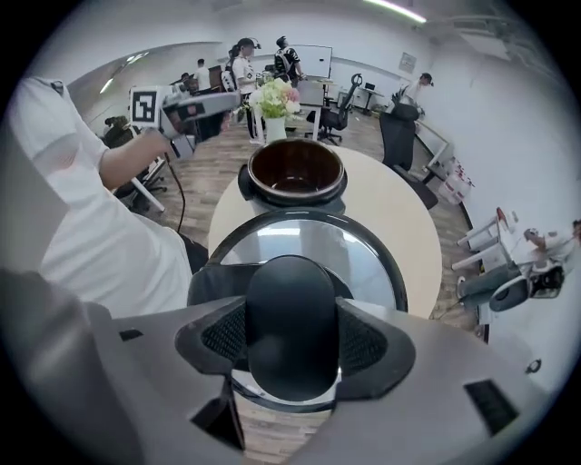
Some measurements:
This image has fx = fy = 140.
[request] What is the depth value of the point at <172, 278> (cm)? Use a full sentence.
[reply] The camera's distance to the point at <172, 278> comes out to 33.9 cm.
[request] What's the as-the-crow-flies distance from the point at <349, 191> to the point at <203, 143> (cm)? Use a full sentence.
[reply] The estimated distance from the point at <203, 143> to the point at <349, 191> is 303.3 cm.
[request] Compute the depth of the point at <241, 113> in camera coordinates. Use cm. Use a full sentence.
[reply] The estimated depth of the point at <241, 113> from the camera is 288.4 cm.
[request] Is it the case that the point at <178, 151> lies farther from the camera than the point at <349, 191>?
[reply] no
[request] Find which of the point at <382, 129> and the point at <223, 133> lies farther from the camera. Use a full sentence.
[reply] Of the point at <382, 129> and the point at <223, 133>, the one sitting further away is the point at <223, 133>.
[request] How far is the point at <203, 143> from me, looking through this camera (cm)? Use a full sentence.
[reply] Seen from the camera, the point at <203, 143> lies at a depth of 216.4 cm.
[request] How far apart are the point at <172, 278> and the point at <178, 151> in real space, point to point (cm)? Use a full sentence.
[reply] In the real scene, the point at <172, 278> and the point at <178, 151> are separated by 37.0 cm, point to point.
